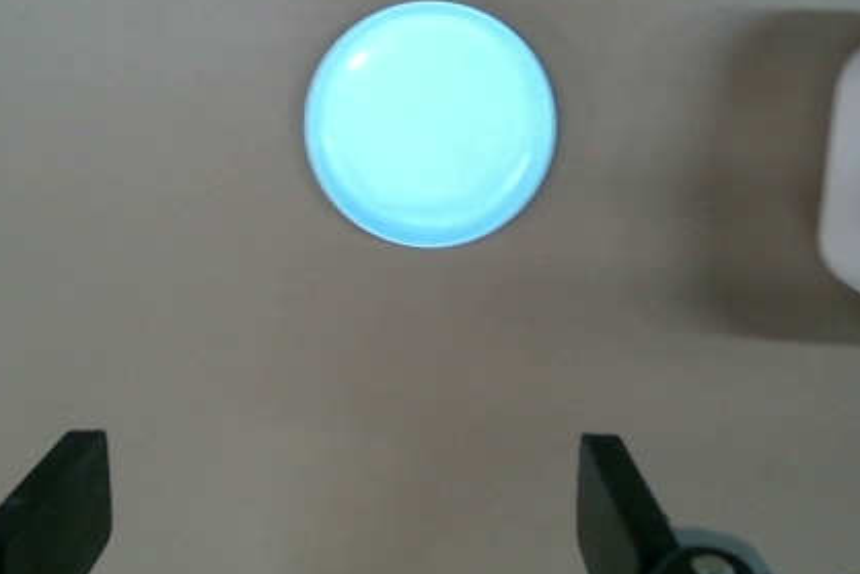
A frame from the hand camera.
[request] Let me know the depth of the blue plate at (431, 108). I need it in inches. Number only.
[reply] 24.0
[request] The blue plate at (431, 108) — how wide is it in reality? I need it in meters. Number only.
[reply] 0.189
